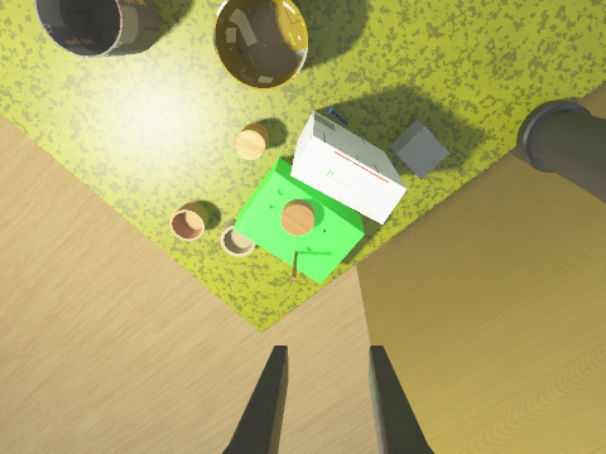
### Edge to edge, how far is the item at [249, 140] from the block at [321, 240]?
2 cm.

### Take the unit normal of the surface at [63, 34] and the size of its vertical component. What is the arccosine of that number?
90°.

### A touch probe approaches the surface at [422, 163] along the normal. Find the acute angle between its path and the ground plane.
90°.

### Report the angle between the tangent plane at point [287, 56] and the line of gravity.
90°.

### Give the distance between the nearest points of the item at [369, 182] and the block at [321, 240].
3 cm.

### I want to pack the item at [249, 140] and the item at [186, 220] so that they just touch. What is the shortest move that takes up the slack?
10 cm.

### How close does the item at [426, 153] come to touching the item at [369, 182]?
1 cm.

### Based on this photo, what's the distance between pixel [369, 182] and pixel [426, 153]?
13 cm.

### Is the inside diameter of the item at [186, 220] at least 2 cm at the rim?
Yes.

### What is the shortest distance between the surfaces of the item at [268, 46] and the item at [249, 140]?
5 cm.

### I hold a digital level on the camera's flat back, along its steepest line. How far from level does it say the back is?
25°.

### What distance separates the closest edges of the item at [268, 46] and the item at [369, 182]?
5 cm.

